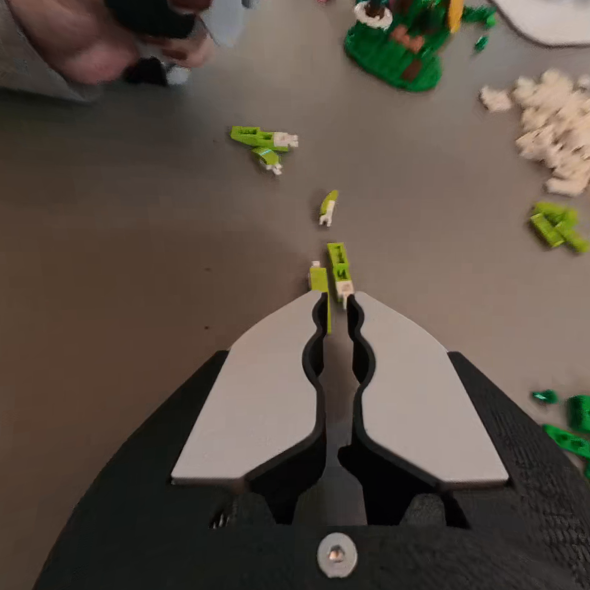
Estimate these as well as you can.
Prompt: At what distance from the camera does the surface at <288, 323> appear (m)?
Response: 0.108 m.

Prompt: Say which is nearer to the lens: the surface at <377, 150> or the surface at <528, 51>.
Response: The surface at <377, 150>.

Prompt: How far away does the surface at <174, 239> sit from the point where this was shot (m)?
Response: 0.183 m.

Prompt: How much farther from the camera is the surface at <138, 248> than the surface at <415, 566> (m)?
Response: 0.135 m.

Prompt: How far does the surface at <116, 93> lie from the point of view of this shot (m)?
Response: 0.225 m.

